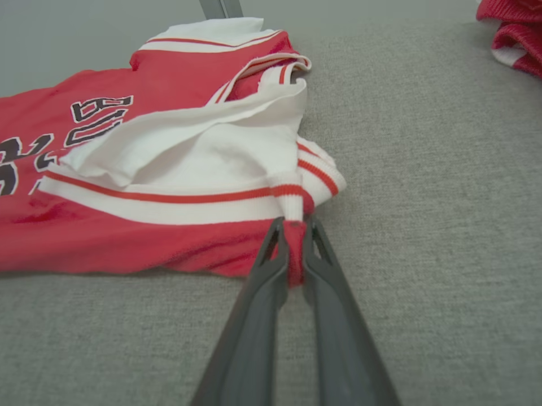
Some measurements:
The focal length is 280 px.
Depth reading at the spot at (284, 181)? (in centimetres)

10.5

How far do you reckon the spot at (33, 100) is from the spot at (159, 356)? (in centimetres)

30.3

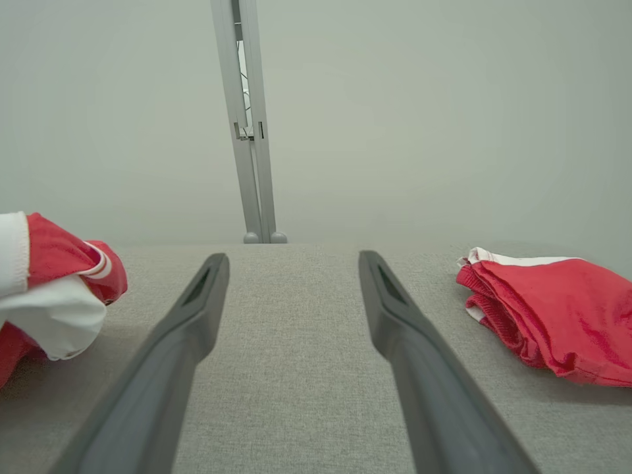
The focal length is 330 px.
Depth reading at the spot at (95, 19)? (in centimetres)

57.9

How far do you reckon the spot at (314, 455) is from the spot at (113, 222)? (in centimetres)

80.3

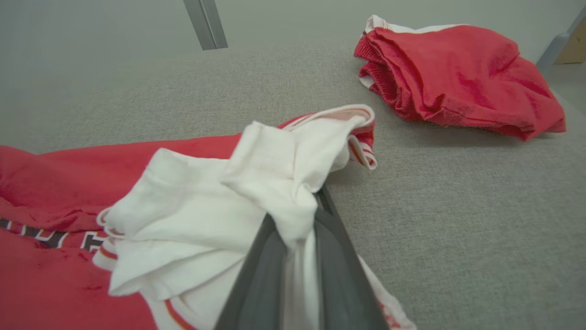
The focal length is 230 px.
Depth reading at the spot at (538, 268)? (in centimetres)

12.7

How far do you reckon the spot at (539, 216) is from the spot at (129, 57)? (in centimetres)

88.8

